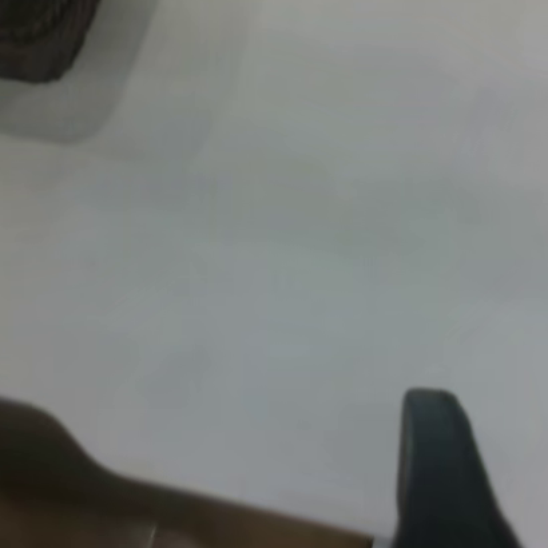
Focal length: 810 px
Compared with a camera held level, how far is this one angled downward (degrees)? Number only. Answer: 71
